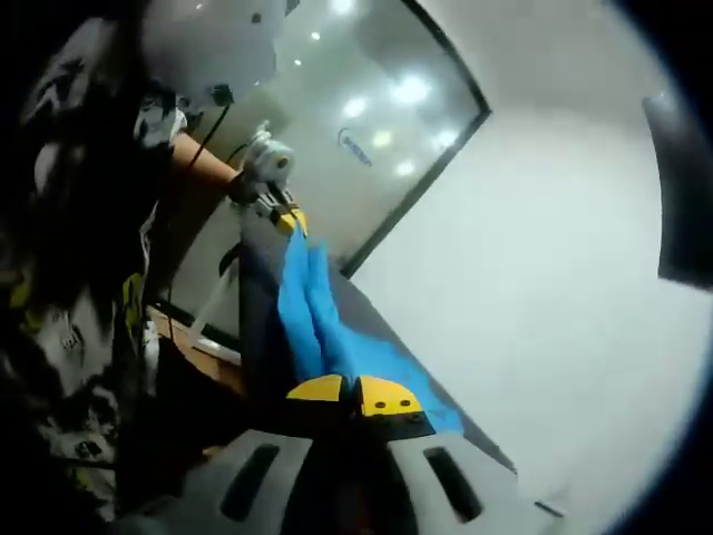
Input: Depth of the spot at 413,119 from the viewer?
Output: roughly 109 centimetres
Input: Is the spot at 527,376 more in the foreground than the spot at 435,318?
Output: yes
Input: Work out how far the spot at 382,299 is from the camera's viewpoint.
Output: roughly 111 centimetres
Input: quick q: the spot at 270,201 under 10 centimetres from the cam?
Output: no
Input: the depth at the spot at 461,165?
Output: roughly 119 centimetres
Input: Could you tell me how far apart the spot at 306,100 and the spot at 461,165 really are?
Output: roughly 92 centimetres
